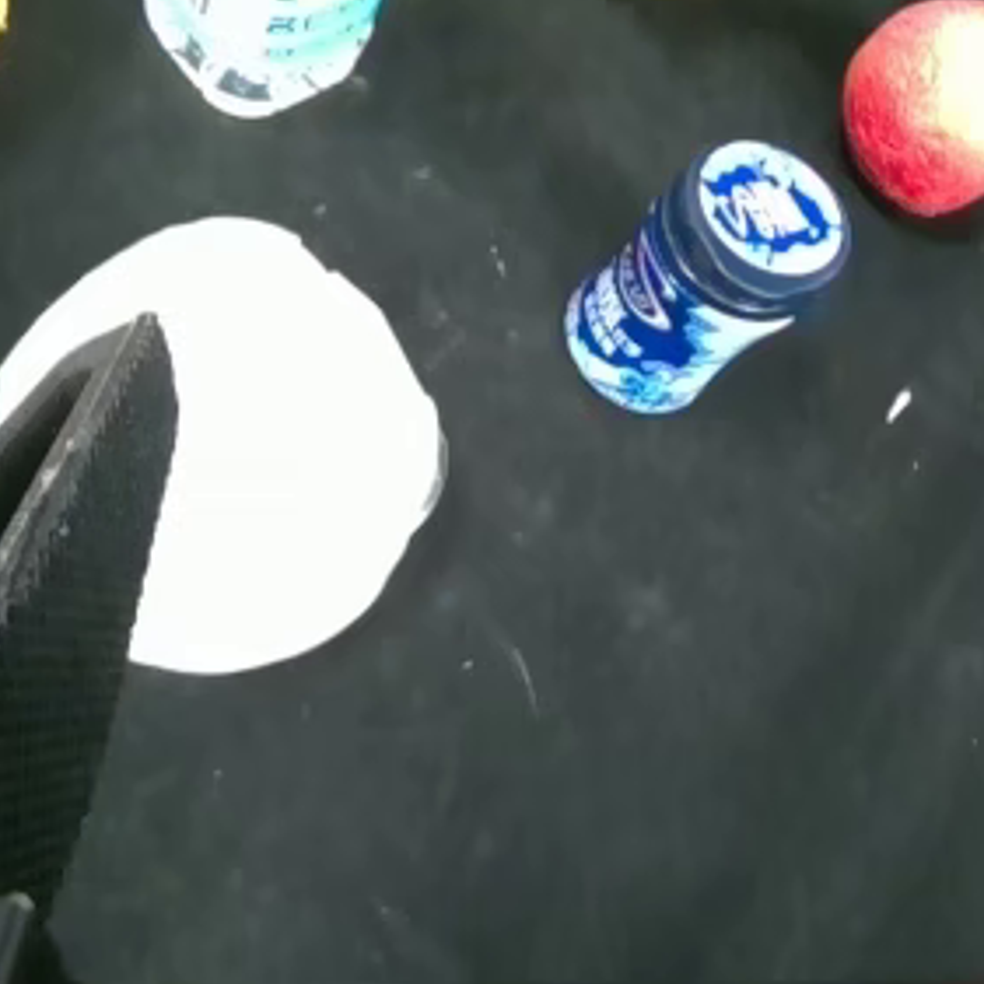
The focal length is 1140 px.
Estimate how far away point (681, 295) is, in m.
0.294
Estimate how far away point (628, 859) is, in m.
0.282
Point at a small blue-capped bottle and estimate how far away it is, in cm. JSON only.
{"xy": [737, 253], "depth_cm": 27.6}
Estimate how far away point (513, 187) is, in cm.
35.9
